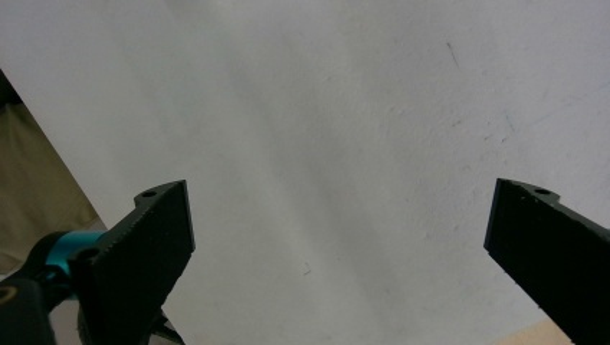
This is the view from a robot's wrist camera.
Measure how far the point at (105, 250) and the point at (501, 230) are from each other. Use cm.

Somewhere around 10.2 centimeters.

Please tell me the depth of the point at (436, 15) as seen from the camera. Use cm.

Depth: 17.6 centimeters.

How far off is the point at (573, 312) from whoever took this picture? Use cm.

6.8 centimeters.

What depth does the camera see the point at (187, 170) at? Use cm.

Around 19.3 centimeters.

